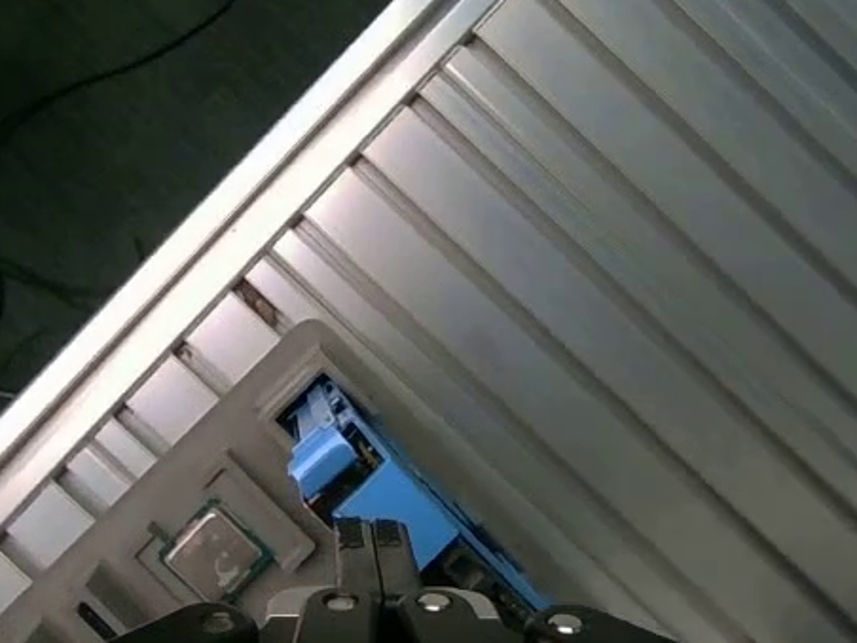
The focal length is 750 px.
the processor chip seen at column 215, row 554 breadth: 35 millimetres
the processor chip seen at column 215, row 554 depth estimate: 324 millimetres
